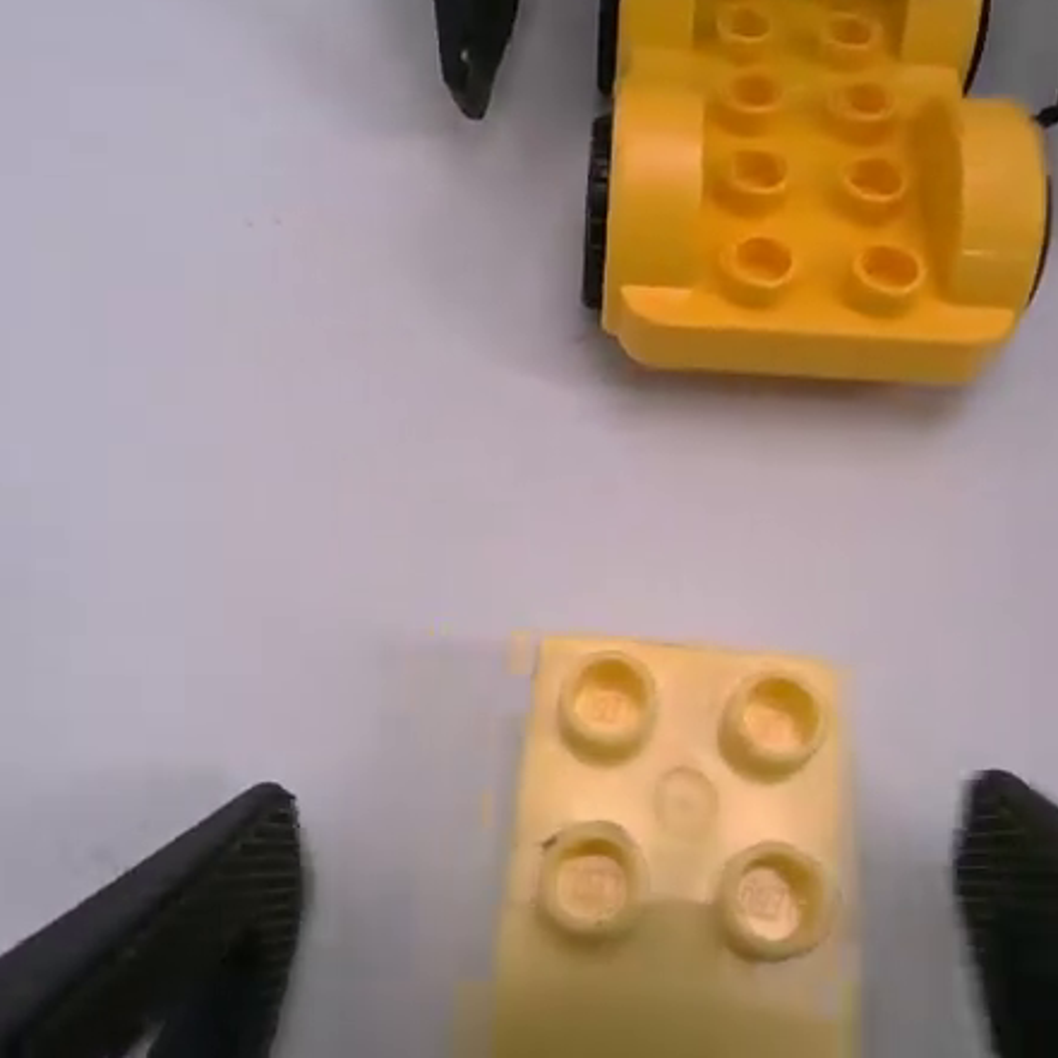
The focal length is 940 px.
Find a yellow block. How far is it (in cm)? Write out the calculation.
Pixel: (680, 912)
Edge pixels: (512, 848), (852, 848)
Apparent span = 852 - 512 = 340 px
True span ≈ 3.1 cm
Depth = focal length · true span / apparent span = 940 · 3.1 / 340 = 8.6 cm
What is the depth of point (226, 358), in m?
0.135
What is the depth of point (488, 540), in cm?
12.3
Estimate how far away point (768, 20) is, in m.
0.142
